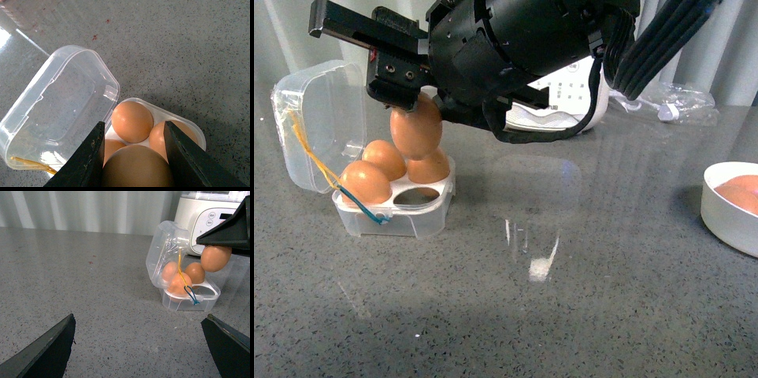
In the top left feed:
finger-to-smooth orange-brown egg located at (137,167) gap = 28 mm.
